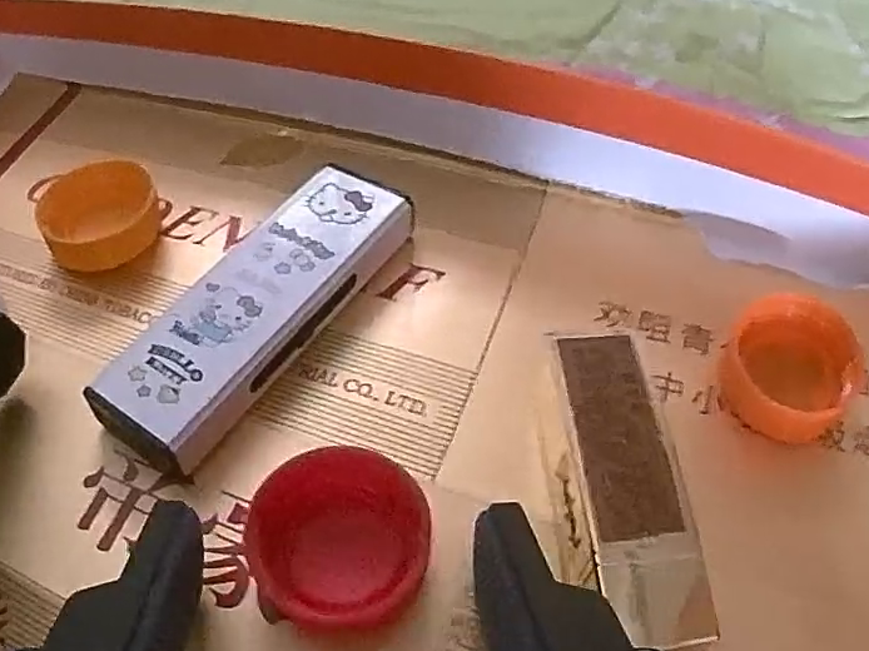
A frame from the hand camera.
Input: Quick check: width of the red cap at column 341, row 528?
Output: 30 millimetres
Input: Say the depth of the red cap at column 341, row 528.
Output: 128 millimetres
